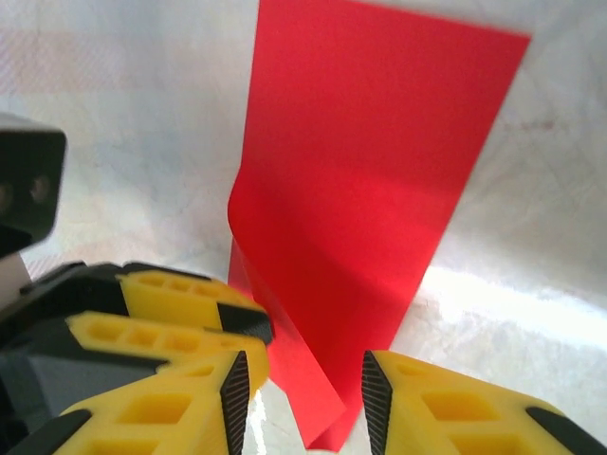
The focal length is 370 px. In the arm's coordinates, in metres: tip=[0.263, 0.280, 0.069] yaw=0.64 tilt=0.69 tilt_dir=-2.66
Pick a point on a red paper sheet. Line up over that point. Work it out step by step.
Red paper sheet: at (374, 100)
Going straight down, the gripper lands at: (407, 280)
Error right in the picture ~ -0.017 m
Error up in the picture ~ 0.061 m
Picture right, in the arm's axes = (cos(yaw), sin(yaw)) = (cos(0.64), sin(0.64)) = (0.802, 0.597)
Picture up, in the arm's axes = (-sin(yaw), cos(yaw)) = (-0.597, 0.802)
Move = error right * picture right + error up * picture up = -0.017 * (0.802, 0.597) + 0.061 * (-0.597, 0.802) = (-0.050, 0.039) m
New position = tip + move = (0.263, 0.280) + (-0.050, 0.039) = (0.213, 0.319) m
Distance to move = sqrt((-0.050)**2 + 0.039**2) = 0.063 m
Lined up already (within 0.02 m)? 0.063 >= 0.02, so no
